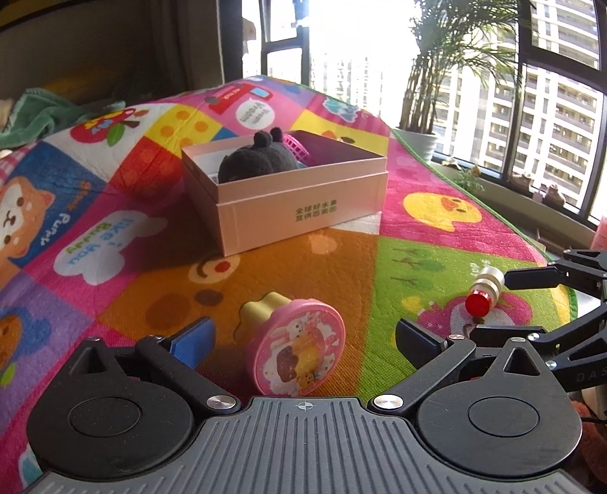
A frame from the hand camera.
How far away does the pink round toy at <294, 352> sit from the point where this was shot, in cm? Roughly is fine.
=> 13
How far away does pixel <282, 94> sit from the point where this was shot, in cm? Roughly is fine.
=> 57
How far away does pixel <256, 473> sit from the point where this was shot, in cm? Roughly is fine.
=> 4
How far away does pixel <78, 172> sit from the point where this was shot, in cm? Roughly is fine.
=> 33
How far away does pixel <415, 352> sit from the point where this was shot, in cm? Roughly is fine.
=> 12
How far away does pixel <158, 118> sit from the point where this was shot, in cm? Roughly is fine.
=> 39
